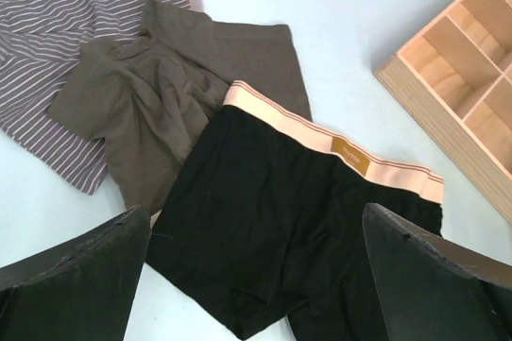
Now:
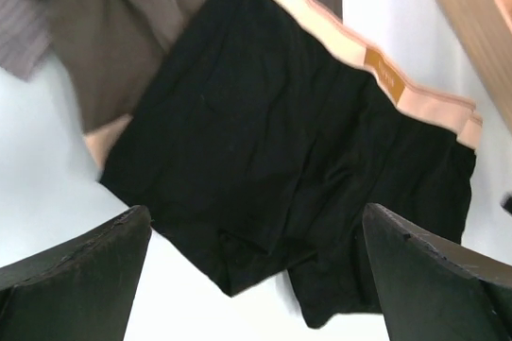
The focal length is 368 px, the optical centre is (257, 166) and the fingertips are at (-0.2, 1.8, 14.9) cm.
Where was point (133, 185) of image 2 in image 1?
[165, 260]
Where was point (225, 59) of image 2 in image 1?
[222, 165]
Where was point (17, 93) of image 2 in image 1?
[86, 204]
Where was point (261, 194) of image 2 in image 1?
[259, 258]
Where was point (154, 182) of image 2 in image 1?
[180, 257]
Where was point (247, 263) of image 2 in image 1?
[254, 313]
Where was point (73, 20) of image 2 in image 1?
[121, 151]
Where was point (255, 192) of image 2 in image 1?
[255, 257]
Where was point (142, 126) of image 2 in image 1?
[168, 217]
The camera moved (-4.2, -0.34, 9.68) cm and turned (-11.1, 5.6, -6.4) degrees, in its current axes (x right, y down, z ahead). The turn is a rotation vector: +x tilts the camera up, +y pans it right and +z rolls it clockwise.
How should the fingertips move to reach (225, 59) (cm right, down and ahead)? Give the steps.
Same point in image 1: (222, 165)
Lens distortion: small
Without the rotation = (222, 165) rotated by (11.1, -5.6, 6.4) degrees = (189, 86)
Parallax in x = 189 - 225 = -36 px
Pixels from centre = 189 - 257 = -68 px
Depth = (focal length × move right - pixels from centre × move ahead) / parallax = (368 × (-4.2) - (-68) × 9.68) / (-36) = (-1545.6 - (-658.24)) / (-36) = -887.36 / (-36) = 24.6 cm
Right of the camera = (x - centre x) × depth / focal length = (225 - 257) × 24.6 / 368 = -2.1 cm
Down from the camera = (y - centre y) × depth / focal length = (59 - 166) × 24.6 / 368 = -7.2 cm
From the fingertips = (right, down, depth) - fingertips = (-2.1, -7.2, 24.6) - (-0.2, 1.8, 14.9) = (-1.9, -9.0, 9.7) cm
Would the fingertips close on that exact spot? no
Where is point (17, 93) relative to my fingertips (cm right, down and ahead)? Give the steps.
Same point in image 1: (86, 204)
Lens distortion: small
Without the rotation = (86, 204) rotated by (11.1, -5.6, 6.4) degrees = (40, 110)
Parallax in x = 40 - 17 = 23 px
Pixels from centre = 40 - 257 = -217 px
Depth = (focal length × move right - pixels from centre × move ahead) / parallax = (368 × (-4.2) - (-217) × 9.68) / 23 = (-1545.6 - (-2100.56)) / 23 = 554.96 / 23 = 24.1 cm
Right of the camera = (x - centre x) × depth / focal length = (17 - 257) × 24.1 / 368 = -15.7 cm
Down from the camera = (y - centre y) × depth / focal length = (93 - 166) × 24.1 / 368 = -4.8 cm
From the fingertips = (right, down, depth) - fingertips = (-15.7, -4.8, 24.1) - (-0.2, 1.8, 14.9) = (-15.5, -6.6, 9.2) cm
Would the fingertips close on that exact spot? no
